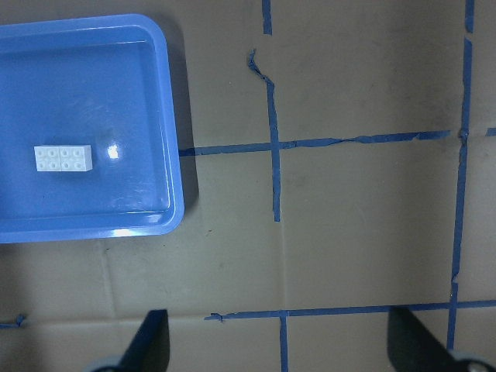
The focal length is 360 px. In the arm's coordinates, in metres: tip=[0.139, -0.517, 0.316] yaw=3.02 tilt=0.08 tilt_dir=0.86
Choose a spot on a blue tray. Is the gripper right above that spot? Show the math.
Blue tray: pixel (85, 80)
Going straight down, the gripper lands at: (269, 192)
Offset right in the picture ~ -0.230 m
Offset up in the picture ~ 0.145 m
Picture right, in the arm's axes = (cos(yaw), sin(yaw)) = (cos(3.02), sin(3.02)) = (-0.993, 0.121)
Picture up, in the arm's axes = (-sin(yaw), cos(yaw)) = (-0.121, -0.993)
Move = offset right * picture right + offset up * picture up = -0.230 * (-0.993, 0.121) + 0.145 * (-0.121, -0.993) = (0.211, -0.172) m
Target = tip + move = (0.139, -0.517) + (0.211, -0.172) = (0.350, -0.689) m
Distance to move = sqrt(0.211**2 + (-0.172)**2) = 0.272 m
Lined up (within 0.02 m)? 0.272 >= 0.02, so no
